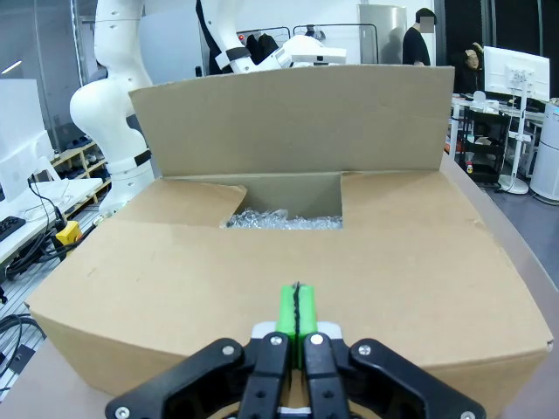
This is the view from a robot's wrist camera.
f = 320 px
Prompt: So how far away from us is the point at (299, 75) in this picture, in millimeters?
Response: approx. 287 millimeters

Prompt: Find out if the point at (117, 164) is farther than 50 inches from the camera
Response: no

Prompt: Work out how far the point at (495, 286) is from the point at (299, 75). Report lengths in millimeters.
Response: approx. 252 millimeters

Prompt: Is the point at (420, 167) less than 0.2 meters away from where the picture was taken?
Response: no

